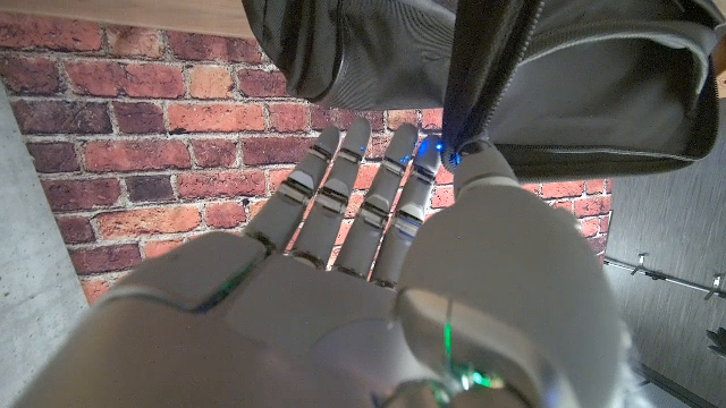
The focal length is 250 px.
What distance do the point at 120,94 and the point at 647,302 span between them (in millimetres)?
2646

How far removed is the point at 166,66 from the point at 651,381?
2795 mm

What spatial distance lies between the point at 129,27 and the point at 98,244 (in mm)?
424

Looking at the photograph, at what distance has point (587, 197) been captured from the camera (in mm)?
869

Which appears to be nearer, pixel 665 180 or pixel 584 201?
pixel 584 201

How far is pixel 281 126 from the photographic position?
0.598 meters

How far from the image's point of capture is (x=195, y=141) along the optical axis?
0.564 m

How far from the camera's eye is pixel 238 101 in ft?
1.861

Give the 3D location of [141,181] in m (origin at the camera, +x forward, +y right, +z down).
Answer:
(0.553, -0.498, -0.063)

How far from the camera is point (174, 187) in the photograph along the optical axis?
1.880 ft

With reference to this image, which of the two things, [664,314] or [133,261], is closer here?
[133,261]

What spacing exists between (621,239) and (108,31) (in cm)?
255.4

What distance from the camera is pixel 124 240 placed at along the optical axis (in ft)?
1.868

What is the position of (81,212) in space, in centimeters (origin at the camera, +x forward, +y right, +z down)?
(53.3, -60.6, -0.1)

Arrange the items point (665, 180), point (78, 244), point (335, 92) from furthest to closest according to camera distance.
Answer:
point (665, 180) → point (78, 244) → point (335, 92)

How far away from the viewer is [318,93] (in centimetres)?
24.6

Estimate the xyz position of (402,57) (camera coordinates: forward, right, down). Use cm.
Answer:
(27.7, 3.8, -15.8)

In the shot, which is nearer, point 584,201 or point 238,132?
point 238,132

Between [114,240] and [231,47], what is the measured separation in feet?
1.563

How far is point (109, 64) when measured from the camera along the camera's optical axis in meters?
0.493

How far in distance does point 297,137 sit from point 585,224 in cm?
100.4

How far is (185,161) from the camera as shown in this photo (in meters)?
0.567

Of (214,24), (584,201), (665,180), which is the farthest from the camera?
(665,180)
